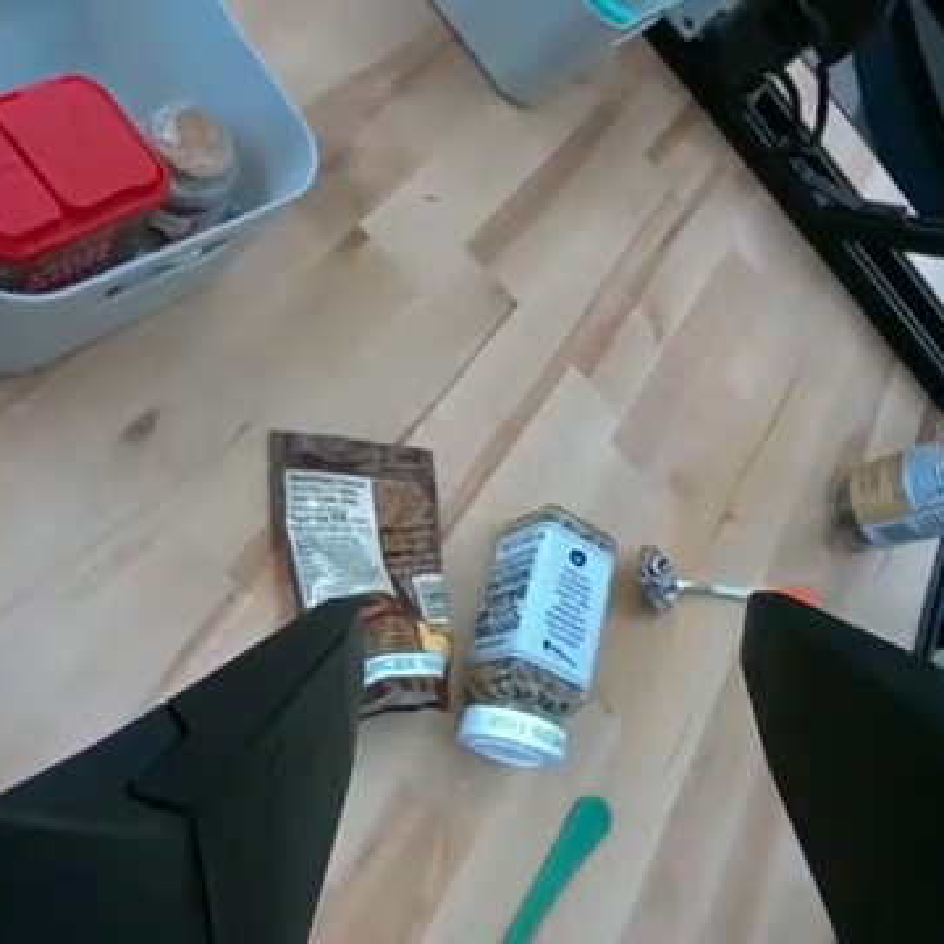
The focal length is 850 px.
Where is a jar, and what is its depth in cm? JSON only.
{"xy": [536, 643], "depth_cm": 35.2}
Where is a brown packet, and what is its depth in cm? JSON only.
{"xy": [355, 496], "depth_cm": 36.9}
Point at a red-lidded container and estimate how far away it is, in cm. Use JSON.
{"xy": [35, 171], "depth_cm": 24.8}
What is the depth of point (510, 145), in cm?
49.5
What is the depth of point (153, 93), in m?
0.35
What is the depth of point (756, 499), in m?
0.53
